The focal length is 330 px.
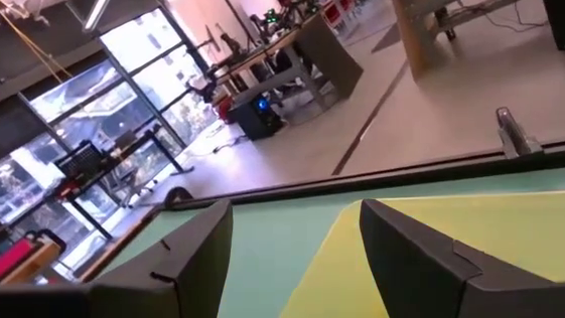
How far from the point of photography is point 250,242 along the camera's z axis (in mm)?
425

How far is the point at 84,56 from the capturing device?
3.720 metres

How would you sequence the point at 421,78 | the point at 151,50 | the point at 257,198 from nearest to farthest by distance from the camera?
1. the point at 257,198
2. the point at 421,78
3. the point at 151,50

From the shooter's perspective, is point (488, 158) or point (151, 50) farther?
point (151, 50)

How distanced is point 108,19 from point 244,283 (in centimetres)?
444.8

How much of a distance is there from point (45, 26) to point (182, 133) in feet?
6.181

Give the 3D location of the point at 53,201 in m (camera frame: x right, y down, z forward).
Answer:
(-2.367, 0.443, 3.285)

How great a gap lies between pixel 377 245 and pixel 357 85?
2.998 metres

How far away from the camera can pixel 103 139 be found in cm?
377.6

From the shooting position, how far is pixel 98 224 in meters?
3.386

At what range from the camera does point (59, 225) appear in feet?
10.861

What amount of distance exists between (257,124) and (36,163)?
2.380m

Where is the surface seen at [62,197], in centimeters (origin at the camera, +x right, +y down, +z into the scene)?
(-224.3, 39.6, 324.6)

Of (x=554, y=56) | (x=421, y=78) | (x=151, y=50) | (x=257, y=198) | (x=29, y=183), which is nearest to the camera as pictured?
(x=257, y=198)

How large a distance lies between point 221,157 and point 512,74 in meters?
2.559

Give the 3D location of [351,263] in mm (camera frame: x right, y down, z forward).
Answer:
(58, 87, 274)

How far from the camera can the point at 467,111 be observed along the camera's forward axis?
1728mm

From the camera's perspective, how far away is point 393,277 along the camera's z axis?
0.086 m

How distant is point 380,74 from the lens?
287.7cm

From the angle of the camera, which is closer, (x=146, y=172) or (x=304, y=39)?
(x=304, y=39)

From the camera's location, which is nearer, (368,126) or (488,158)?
(488,158)

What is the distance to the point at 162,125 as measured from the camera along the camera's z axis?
4.096 meters

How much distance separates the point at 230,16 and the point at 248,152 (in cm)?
171.5
